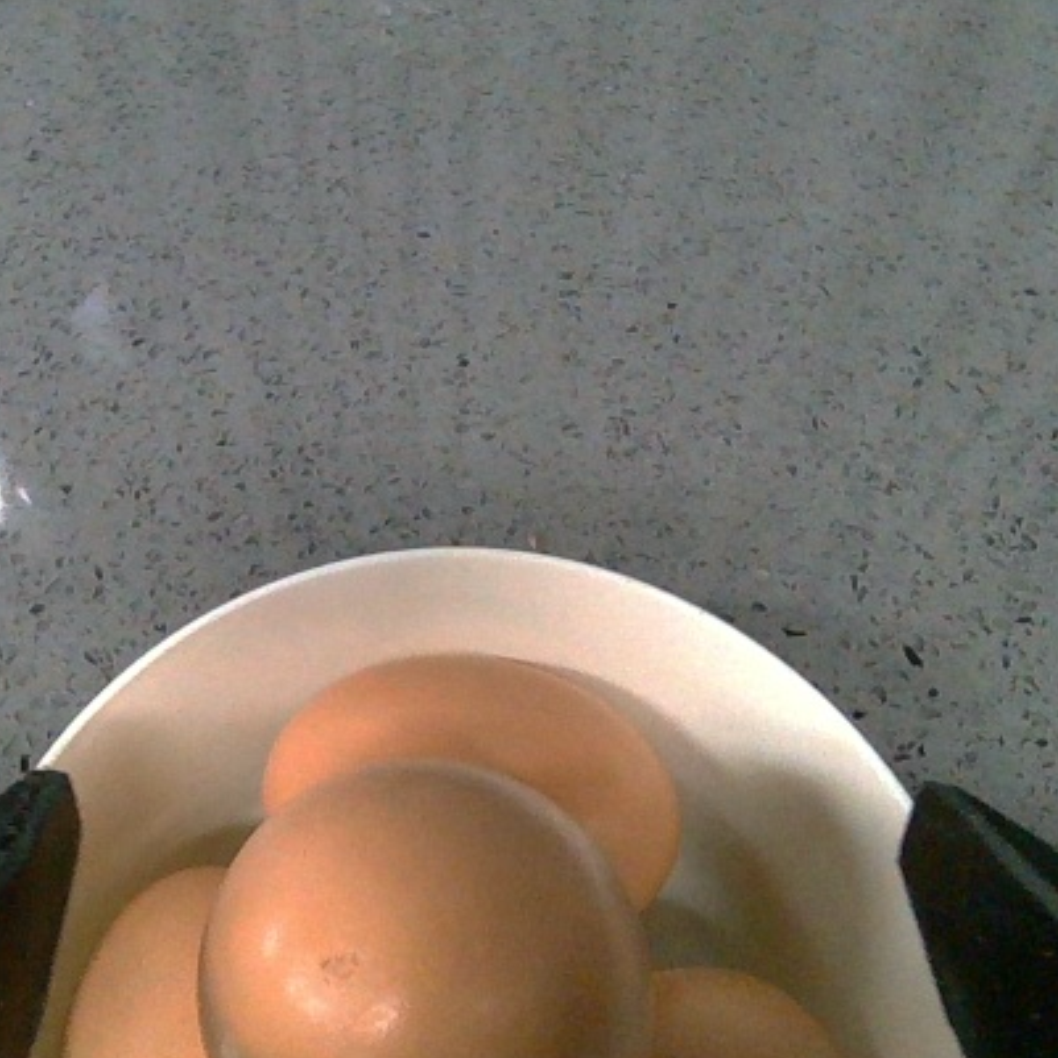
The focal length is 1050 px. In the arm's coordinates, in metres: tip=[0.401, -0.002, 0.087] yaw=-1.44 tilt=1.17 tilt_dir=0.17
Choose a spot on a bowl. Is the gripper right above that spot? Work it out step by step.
Bowl: at (763, 769)
Going straight down, the gripper lands at: (472, 811)
Offset right in the picture ≈ 0.037 m
Offset up in the picture ≈ 0.018 m
Picture right, in the arm's axes = (cos(yaw), sin(yaw)) = (cos(-1.44), sin(-1.44)) = (0.130, -0.991)
Picture up, in the arm's axes = (-sin(yaw), cos(yaw)) = (0.991, 0.130)
Move = offset right × picture right + offset up × picture up = 0.037 × (0.130, -0.991) + 0.018 × (0.991, 0.130) = (0.023, -0.034) m
Target = tip + move = (0.401, -0.002) + (0.023, -0.034) = (0.424, -0.036) m
Distance to move = √(0.023² + (-0.034)²) = 0.041 m
Lined up (within 0.02 m)? 0.041 ≥ 0.02, so no
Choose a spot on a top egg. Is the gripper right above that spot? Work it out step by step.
Top egg: at (420, 988)
Going straight down, the gripper lands at: (472, 811)
Offset right in the picture ≈ -0.005 m
Offset up in the picture ≈ -0.020 m
Picture right, in the arm's axes = (cos(yaw), sin(yaw)) = (cos(-1.44), sin(-1.44)) = (0.130, -0.991)
Picture up, in the arm's axes = (-sin(yaw), cos(yaw)) = (0.991, 0.130)
Move = offset right × picture right + offset up × picture up = -0.005 × (0.130, -0.991) + (-0.020) × (0.991, 0.130) = (-0.020, 0.002) m
Target = tip + move = (0.401, -0.002) + (-0.020, 0.002) = (0.381, 0.000) m
Distance to move = √((-0.020)² + 0.002²) = 0.02010 m
Lined up (within 0.02 m)? 0.02010 ≥ 0.02, so no
